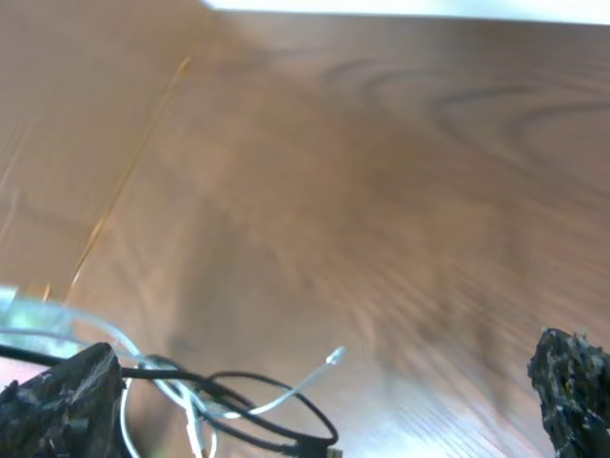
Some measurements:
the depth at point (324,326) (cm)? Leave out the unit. 46
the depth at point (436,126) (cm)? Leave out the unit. 44
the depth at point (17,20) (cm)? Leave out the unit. 79
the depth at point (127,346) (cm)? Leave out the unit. 75
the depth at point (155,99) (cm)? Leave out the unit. 98
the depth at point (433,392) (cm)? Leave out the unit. 36
